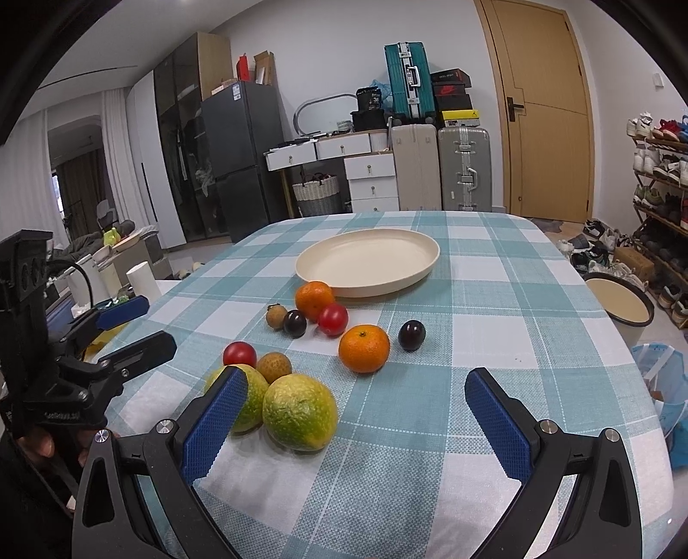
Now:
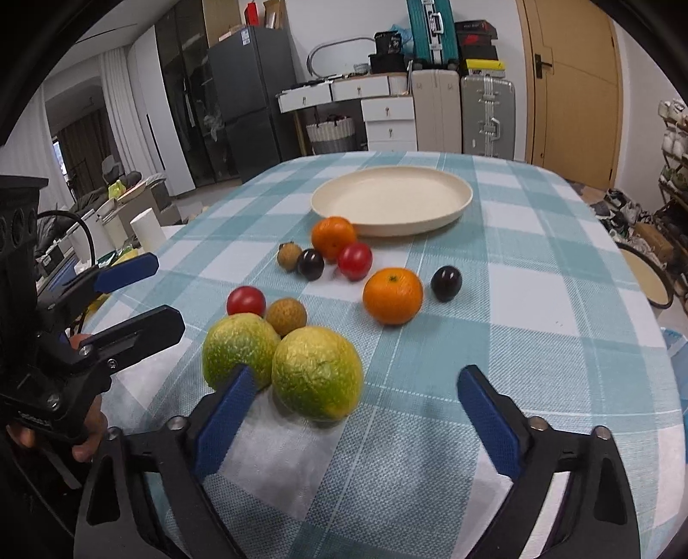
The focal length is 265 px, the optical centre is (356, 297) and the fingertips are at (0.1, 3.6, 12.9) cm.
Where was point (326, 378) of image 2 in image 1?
[305, 413]
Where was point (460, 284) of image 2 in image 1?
[424, 335]
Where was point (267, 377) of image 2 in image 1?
[258, 416]
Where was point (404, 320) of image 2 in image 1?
[374, 369]
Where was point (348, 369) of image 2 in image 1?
[323, 406]
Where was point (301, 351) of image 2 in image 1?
[286, 392]
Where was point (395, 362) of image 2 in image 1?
[367, 403]
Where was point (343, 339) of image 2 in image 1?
[321, 384]
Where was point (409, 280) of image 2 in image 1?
[376, 335]
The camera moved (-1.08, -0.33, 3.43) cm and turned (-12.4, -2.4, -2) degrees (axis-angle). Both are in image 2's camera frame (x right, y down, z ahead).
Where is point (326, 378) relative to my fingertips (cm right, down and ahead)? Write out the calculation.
Same point in image 1: (305, 413)
Lens distortion: too large to triangulate
Depth ≈ 11.6 cm
Right of the camera ≈ -1.4 cm
Down from the camera ≈ 3.7 cm
From the fingertips = (right, down, depth) − fingertips = (-1.4, 3.7, 11.6) − (0.1, 3.6, 12.9) = (-1.5, 0.1, -1.3) cm
Between the fingers? yes
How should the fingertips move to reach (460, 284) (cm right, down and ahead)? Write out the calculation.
Same point in image 1: (424, 335)
Lens distortion: too large to triangulate
Depth ≈ 19.0 cm
Right of the camera ≈ 7.9 cm
Down from the camera ≈ -0.9 cm
From the fingertips = (right, down, depth) − fingertips = (7.9, -0.9, 19.0) − (0.1, 3.6, 12.9) = (7.8, -4.5, 6.1) cm
Between the fingers? no
